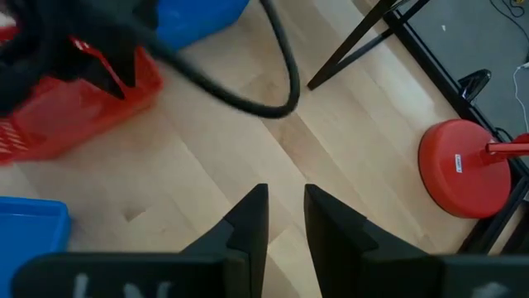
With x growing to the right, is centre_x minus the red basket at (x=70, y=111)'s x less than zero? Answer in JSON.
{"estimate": "no"}
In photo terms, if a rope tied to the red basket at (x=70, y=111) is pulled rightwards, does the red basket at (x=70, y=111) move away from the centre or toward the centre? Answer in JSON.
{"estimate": "toward the centre"}
